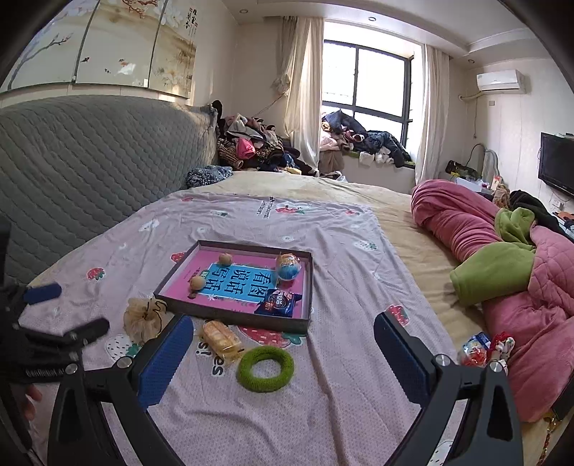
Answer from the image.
Could you estimate how far point x=228, y=110 is from the camera? Measure in m.
=> 2.305
Which object lies further away from the lens, point x=458, y=358 or point x=205, y=142?
=> point x=205, y=142
0.5 m — is point x=135, y=150 closer than that to the camera? True or false?
=> false
What's the camera depth reading for point x=296, y=433? Measure in m.
=> 0.198
Can you tell how far point x=235, y=98 is from the camera? Measure in m.
=> 2.291
distance point x=205, y=142 and point x=280, y=309
Measure in m.
=> 1.508
What distance separates point x=280, y=309 from the camera? Measure in m.
=> 0.376
From point x=228, y=110, how far is point x=235, y=98? Measure in m.
=> 0.209
